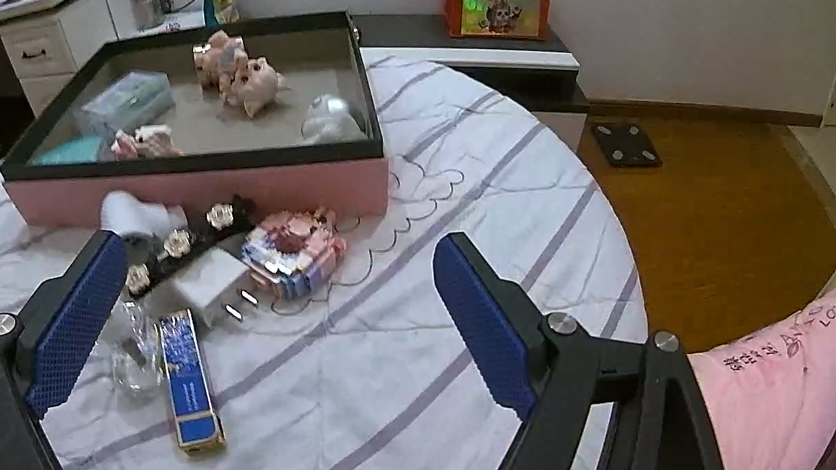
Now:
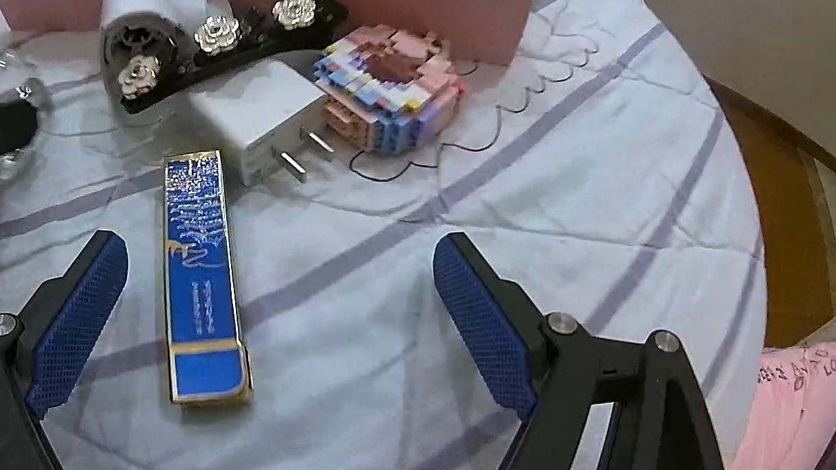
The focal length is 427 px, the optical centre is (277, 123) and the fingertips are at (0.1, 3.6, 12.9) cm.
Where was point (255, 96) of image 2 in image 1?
[206, 275]
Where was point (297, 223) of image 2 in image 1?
[242, 346]
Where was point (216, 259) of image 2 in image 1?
[195, 371]
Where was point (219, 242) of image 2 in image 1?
[195, 361]
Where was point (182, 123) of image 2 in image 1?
[166, 300]
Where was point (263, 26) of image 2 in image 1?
[204, 229]
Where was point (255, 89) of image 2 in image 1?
[206, 271]
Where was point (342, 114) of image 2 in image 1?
[260, 279]
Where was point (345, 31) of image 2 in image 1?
[258, 220]
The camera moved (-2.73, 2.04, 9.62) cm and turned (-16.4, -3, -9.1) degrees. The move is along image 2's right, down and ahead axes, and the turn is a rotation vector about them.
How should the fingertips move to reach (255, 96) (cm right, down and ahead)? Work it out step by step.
Same point in image 1: (206, 275)
Lens distortion: too large to triangulate
Depth by eye ~ 14.6 cm
Right of the camera = (x - centre x) * depth / focal length = (255 - 277) * 14.6 / 427 = -0.8 cm
Down from the camera = (y - centre y) * depth / focal length = (96 - 123) * 14.6 / 427 = -0.9 cm
Offset = (right, down, depth) - fingertips = (-0.8, -0.9, 14.6) - (0.1, 3.6, 12.9) = (-0.9, -4.5, 1.7) cm
Would the fingertips close on that exact spot? no
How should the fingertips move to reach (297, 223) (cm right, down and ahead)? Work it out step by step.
Same point in image 1: (242, 346)
Lens distortion: too large to triangulate
Depth by eye ~ 13.2 cm
Right of the camera = (x - centre x) * depth / focal length = (297 - 277) * 13.2 / 427 = 0.6 cm
Down from the camera = (y - centre y) * depth / focal length = (223 - 123) * 13.2 / 427 = 3.1 cm
Offset = (right, down, depth) - fingertips = (0.6, 3.1, 13.2) - (0.1, 3.6, 12.9) = (0.5, -0.5, 0.3) cm
Would the fingertips close on that exact spot? yes
